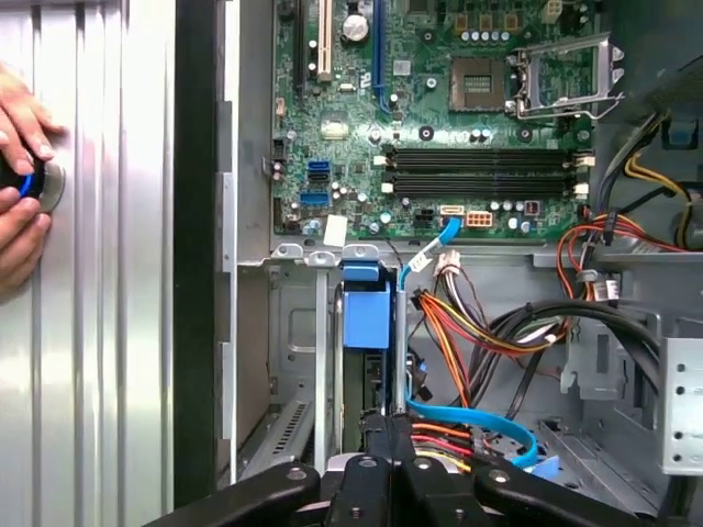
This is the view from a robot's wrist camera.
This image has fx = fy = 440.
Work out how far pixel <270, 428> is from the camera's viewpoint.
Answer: Around 29.6 cm.
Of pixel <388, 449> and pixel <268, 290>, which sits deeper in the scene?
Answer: Pixel <268, 290>.
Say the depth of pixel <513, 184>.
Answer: Around 32.8 cm.
